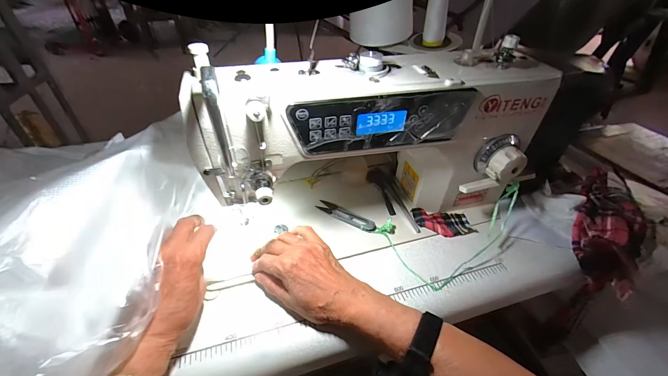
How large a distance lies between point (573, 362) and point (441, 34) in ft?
2.199

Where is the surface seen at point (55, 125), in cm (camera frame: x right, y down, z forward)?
(-137.9, -30.7, 147.4)

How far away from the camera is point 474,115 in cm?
35.1

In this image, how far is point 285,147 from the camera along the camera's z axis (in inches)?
12.48

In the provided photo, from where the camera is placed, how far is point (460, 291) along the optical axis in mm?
367

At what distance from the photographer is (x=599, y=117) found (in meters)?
1.429

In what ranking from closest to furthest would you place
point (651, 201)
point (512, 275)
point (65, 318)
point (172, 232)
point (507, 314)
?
1. point (65, 318)
2. point (172, 232)
3. point (512, 275)
4. point (651, 201)
5. point (507, 314)

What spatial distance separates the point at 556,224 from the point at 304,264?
371 millimetres

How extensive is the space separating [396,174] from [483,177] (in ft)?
0.443

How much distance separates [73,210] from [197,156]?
11.3cm

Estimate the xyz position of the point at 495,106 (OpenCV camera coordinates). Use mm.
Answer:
(188, -95, 348)

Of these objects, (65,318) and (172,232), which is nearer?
(65,318)

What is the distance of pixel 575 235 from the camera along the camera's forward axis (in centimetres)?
40.6

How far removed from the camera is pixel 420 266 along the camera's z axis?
1.289ft

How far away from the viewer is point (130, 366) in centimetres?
24.4

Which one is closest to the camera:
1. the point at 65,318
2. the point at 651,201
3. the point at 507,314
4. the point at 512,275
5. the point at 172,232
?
the point at 65,318

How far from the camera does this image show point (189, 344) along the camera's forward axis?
0.313m

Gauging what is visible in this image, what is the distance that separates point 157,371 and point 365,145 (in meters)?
0.288

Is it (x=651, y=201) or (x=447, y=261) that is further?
(x=651, y=201)

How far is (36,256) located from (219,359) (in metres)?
0.183

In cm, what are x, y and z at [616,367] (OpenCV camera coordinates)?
(43.5, 27.7, 45.9)

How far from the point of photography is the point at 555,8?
4.262ft
